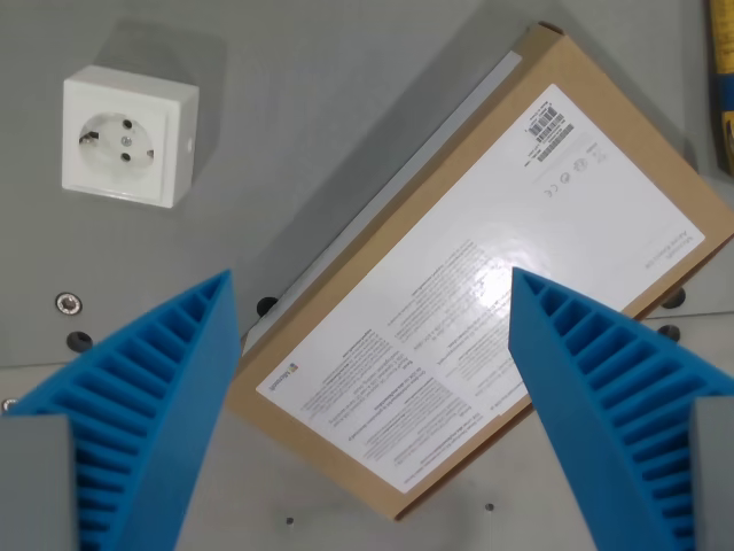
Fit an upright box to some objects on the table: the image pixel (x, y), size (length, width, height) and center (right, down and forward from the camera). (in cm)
1. white power socket: [126, 136], [6.4, 6.2, 4.9], [-13.2, -8.1, 40.1] cm

